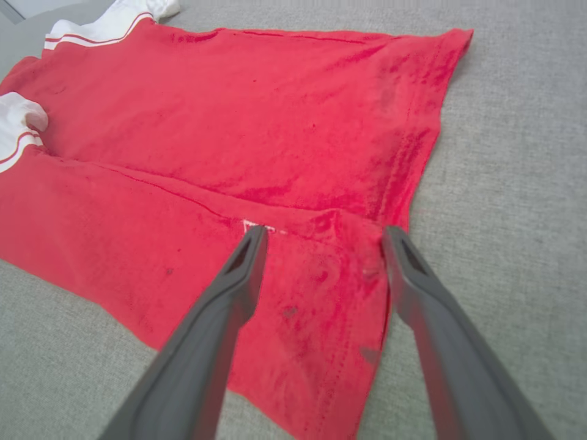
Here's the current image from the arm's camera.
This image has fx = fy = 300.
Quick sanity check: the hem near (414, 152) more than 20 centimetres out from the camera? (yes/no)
no
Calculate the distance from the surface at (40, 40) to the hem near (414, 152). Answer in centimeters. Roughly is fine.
54
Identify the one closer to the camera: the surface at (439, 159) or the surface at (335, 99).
surface at (439, 159)
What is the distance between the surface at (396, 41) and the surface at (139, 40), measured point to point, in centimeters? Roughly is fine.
25
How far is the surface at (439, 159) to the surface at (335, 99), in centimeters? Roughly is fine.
8
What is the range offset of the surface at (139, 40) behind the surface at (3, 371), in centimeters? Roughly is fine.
10
